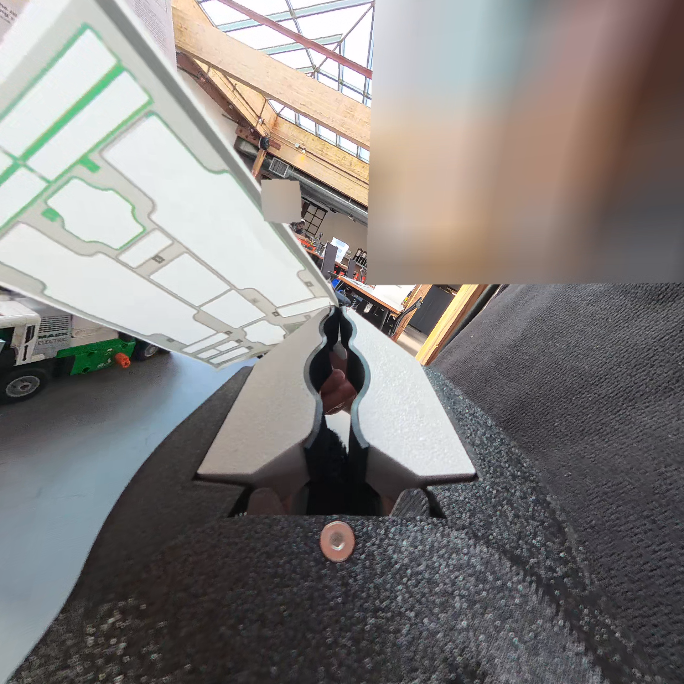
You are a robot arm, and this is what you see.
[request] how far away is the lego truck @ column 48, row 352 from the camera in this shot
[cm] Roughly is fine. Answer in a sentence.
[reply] From the lens, the lego truck @ column 48, row 352 is about 21 centimeters away.
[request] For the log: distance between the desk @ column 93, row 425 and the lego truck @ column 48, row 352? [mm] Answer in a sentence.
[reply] The desk @ column 93, row 425 and the lego truck @ column 48, row 352 sit about 62 millimeters from each other.
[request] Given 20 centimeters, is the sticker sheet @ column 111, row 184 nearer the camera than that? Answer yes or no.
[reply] yes
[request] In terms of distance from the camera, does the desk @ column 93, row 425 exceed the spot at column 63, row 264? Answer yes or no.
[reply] yes
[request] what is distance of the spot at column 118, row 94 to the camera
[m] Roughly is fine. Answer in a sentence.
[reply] The spot at column 118, row 94 is at a depth of 0.07 meters.
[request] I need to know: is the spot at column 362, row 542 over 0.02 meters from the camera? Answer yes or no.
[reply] yes
